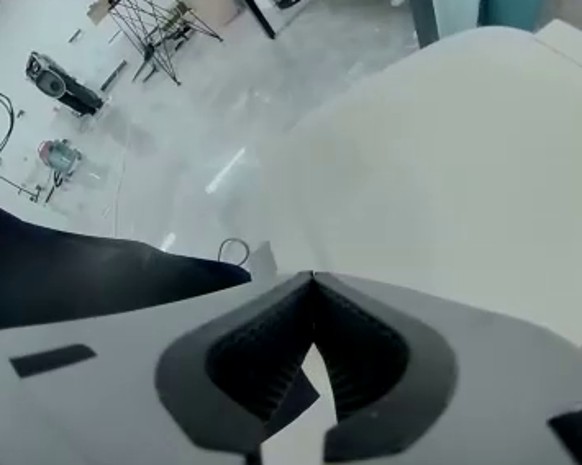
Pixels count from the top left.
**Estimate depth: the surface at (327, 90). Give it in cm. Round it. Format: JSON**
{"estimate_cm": 76}

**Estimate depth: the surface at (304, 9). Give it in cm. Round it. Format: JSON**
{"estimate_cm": 105}

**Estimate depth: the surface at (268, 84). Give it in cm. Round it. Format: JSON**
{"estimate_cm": 96}

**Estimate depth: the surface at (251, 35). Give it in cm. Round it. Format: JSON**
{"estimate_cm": 125}

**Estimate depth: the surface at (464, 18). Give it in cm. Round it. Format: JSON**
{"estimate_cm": 39}

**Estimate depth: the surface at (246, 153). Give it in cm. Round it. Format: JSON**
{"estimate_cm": 90}

